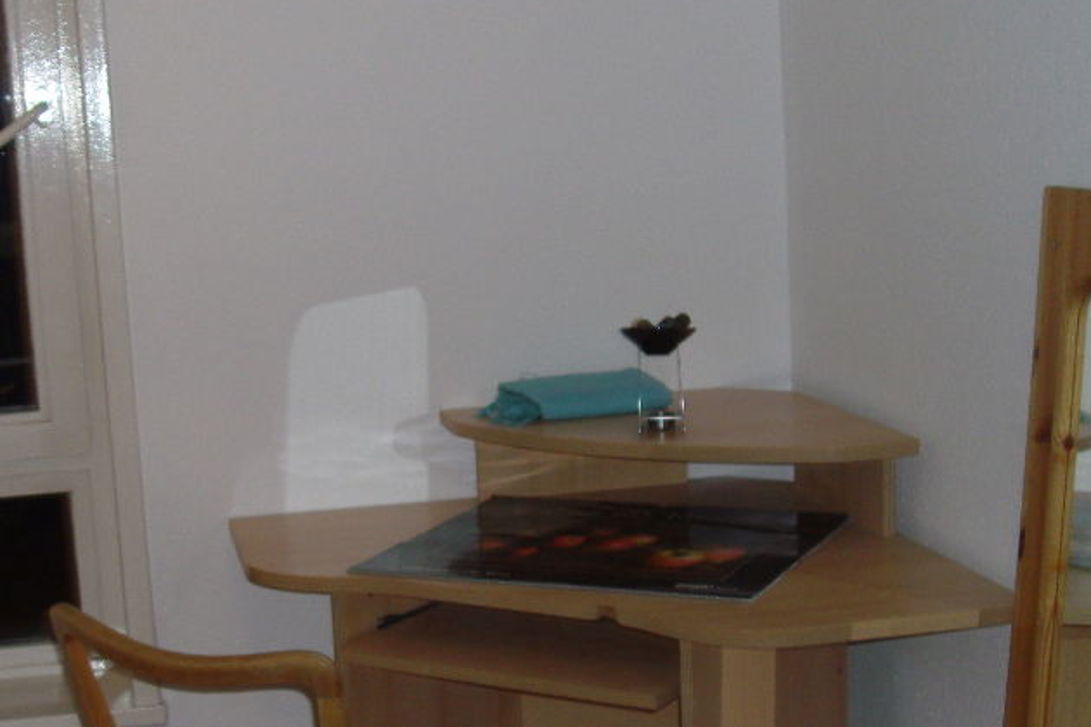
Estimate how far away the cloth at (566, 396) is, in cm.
298.5
